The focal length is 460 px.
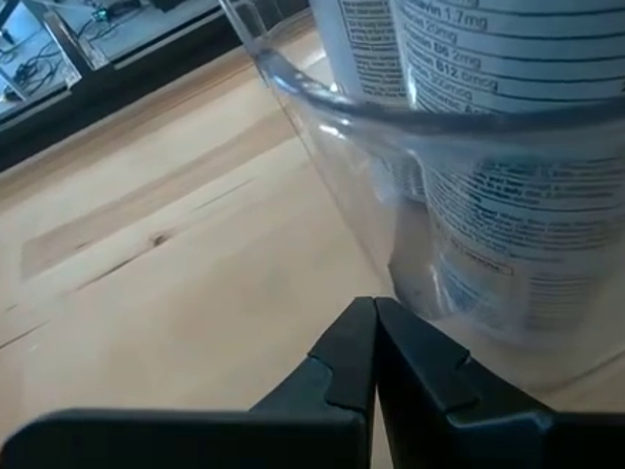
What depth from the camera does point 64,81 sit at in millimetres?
264

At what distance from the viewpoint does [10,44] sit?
8.320 feet

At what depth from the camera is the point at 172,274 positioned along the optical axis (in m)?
0.179

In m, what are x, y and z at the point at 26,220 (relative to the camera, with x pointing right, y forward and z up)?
(-0.140, 0.232, 0.007)

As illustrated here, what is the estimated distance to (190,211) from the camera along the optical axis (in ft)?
0.645

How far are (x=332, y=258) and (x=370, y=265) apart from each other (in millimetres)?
15

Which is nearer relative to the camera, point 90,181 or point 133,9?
point 90,181

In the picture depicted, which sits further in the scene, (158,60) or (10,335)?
(158,60)

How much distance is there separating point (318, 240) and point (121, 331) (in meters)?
0.079

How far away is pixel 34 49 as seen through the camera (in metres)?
2.474

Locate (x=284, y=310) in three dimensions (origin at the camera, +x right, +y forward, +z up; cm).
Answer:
(-0.9, 15.3, -2.5)

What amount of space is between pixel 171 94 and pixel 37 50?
271.6 cm

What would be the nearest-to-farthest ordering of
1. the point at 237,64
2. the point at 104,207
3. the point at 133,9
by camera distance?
the point at 104,207 → the point at 237,64 → the point at 133,9

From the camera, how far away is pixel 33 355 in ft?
0.587

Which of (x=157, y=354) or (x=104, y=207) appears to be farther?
(x=104, y=207)

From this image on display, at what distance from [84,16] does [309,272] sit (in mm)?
3005

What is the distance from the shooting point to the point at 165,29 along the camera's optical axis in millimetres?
270

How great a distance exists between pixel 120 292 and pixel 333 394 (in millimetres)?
144

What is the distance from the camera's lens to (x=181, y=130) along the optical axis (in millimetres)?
233

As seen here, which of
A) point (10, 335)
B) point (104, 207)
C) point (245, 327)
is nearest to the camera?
point (245, 327)

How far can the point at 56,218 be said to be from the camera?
225 millimetres

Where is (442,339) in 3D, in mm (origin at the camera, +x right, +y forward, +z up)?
(23, 80, -19)

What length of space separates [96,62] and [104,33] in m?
2.631
